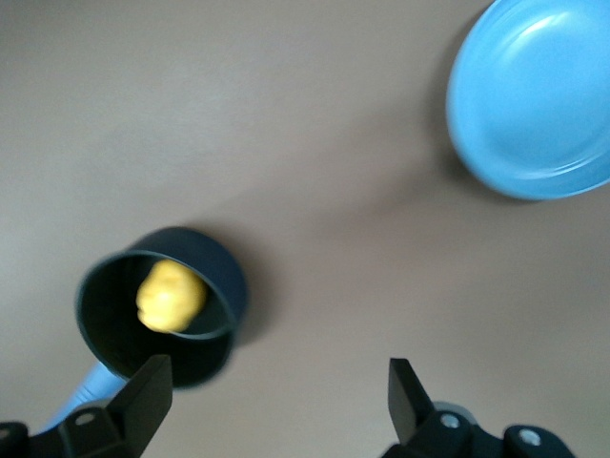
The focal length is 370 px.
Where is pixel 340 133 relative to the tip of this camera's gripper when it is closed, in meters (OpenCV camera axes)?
(0.044, -0.158, 0.208)

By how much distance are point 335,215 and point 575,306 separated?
0.289m

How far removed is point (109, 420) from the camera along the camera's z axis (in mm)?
107

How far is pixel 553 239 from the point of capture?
0.386m

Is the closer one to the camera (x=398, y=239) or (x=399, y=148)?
(x=399, y=148)

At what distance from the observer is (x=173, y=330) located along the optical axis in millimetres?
400

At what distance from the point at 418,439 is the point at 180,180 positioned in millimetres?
368

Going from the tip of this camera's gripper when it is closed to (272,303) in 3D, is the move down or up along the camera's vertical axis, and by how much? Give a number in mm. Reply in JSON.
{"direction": "down", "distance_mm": 29}

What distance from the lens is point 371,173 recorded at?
38.2cm

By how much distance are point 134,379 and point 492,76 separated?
36.3 cm

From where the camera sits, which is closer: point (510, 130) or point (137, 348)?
point (510, 130)

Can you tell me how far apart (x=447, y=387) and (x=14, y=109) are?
1.960ft

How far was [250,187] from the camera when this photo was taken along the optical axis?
400 millimetres

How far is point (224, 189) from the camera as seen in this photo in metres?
0.403

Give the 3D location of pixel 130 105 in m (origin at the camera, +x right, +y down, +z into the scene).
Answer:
(-0.185, -0.130, 0.382)

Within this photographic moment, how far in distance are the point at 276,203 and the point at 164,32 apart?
20.0cm

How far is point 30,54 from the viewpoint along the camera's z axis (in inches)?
14.74

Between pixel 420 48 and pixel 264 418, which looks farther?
pixel 264 418

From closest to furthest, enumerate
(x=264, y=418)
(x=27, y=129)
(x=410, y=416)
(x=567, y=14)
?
1. (x=410, y=416)
2. (x=567, y=14)
3. (x=27, y=129)
4. (x=264, y=418)

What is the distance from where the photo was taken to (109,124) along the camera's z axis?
391 mm

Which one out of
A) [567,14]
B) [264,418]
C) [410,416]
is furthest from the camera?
[264,418]

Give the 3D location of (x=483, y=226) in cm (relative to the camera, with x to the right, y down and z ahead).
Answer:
(18.7, -0.4, 38.9)

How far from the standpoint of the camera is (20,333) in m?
0.499

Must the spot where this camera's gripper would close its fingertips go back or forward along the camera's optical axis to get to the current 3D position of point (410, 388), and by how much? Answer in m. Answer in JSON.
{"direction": "back", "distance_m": 0.042}

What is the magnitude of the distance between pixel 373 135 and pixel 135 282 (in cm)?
31.9

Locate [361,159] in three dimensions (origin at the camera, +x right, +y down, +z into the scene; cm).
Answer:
(5.6, -7.2, 37.8)

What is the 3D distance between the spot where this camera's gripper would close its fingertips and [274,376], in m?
0.347
